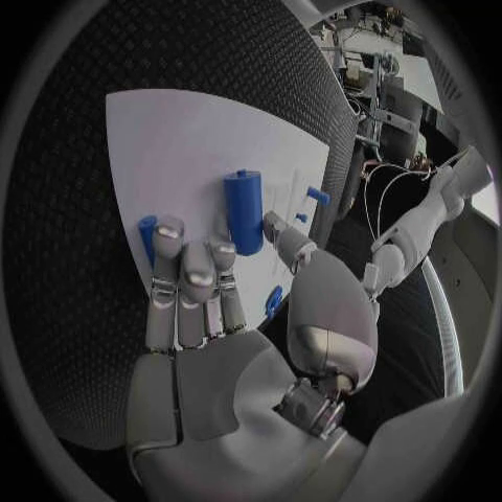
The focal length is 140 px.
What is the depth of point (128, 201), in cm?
7.3
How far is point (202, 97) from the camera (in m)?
0.078
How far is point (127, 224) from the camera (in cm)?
7.8
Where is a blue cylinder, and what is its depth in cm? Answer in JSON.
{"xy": [243, 188], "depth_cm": 10.7}
